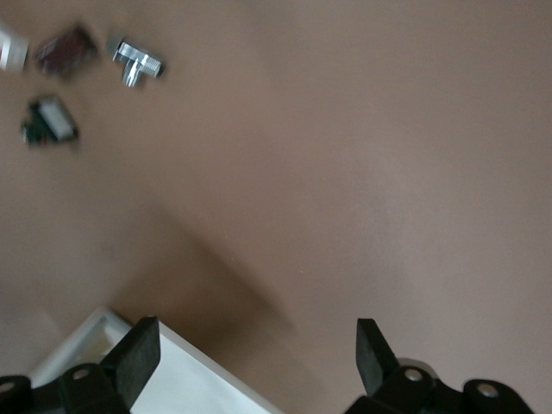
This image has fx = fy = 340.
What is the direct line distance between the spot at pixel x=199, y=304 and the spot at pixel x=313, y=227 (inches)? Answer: 8.4 inches
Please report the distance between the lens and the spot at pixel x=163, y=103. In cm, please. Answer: 38.4 centimetres
